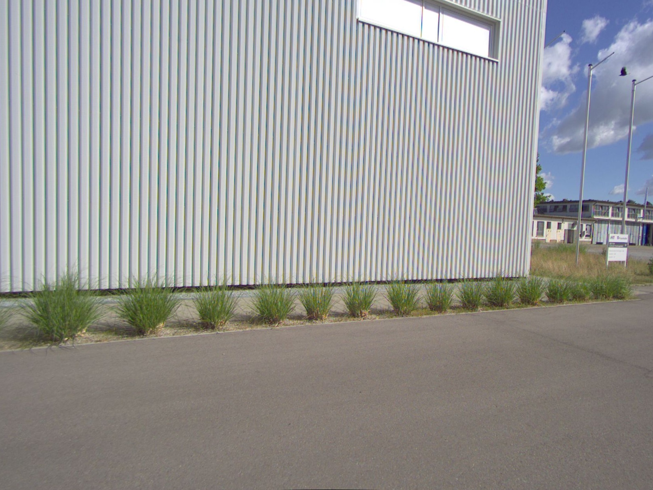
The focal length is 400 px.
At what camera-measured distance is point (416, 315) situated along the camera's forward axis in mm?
6395

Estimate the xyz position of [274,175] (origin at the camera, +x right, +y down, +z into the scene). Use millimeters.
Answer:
(-1028, -1330, 8077)

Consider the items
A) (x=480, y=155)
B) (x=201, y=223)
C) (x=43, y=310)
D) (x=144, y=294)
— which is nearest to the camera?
(x=43, y=310)

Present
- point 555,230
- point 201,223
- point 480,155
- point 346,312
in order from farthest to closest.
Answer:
point 555,230 > point 480,155 > point 201,223 > point 346,312

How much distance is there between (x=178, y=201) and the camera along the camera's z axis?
730cm

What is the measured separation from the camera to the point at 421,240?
32.1 feet

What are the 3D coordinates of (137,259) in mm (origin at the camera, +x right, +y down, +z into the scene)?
(-3284, 244, 7049)

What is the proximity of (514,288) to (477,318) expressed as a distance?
6.03 ft

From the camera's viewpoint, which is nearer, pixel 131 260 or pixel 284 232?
pixel 131 260

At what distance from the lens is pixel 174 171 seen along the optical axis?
7228 mm

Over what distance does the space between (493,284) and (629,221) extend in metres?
86.1

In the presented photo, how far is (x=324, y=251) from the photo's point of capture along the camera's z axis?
28.4ft

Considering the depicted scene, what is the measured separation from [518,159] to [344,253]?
5930 millimetres

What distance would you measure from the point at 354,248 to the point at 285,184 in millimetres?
2085

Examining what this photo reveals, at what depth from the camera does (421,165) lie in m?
9.61

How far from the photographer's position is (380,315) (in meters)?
6.24

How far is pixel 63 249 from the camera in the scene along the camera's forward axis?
6569mm

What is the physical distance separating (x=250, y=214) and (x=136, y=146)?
2.26m

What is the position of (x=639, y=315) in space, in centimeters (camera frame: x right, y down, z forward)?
(558, 120, 705)

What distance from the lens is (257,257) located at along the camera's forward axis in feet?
26.3

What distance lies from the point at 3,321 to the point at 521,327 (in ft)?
22.8

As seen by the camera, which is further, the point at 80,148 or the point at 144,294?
the point at 80,148

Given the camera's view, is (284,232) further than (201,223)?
Yes
